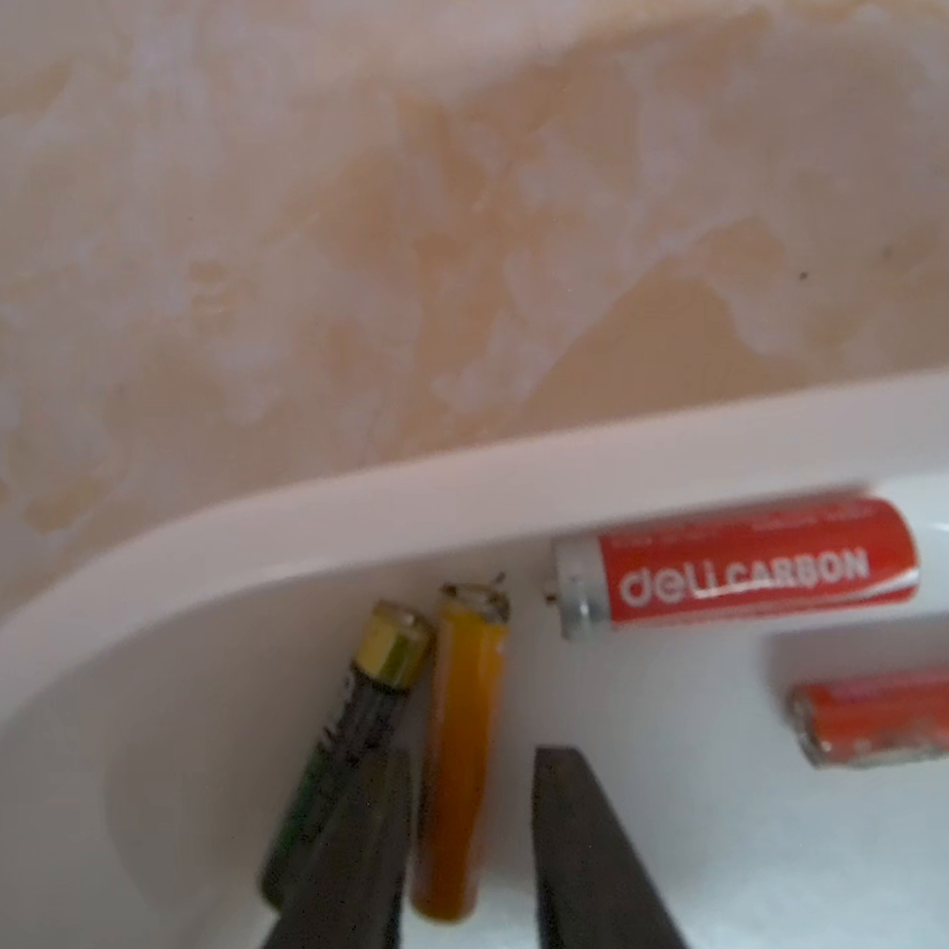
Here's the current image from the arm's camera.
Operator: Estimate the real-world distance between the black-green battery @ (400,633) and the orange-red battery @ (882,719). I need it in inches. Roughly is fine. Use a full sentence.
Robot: Going straight from the black-green battery @ (400,633) to the orange-red battery @ (882,719) covers 3in.
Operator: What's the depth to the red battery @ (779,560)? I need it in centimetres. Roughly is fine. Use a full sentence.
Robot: Looking through the camera, the red battery @ (779,560) is about 9cm away.
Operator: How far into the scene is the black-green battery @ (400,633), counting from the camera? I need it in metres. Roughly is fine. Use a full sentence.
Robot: The black-green battery @ (400,633) is at a depth of 0.10m.
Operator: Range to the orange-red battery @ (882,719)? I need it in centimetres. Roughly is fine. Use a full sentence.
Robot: The depth of the orange-red battery @ (882,719) is 9cm.
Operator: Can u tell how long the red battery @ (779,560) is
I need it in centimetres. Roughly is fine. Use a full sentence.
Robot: Physically, the red battery @ (779,560) is about 5cm in length.
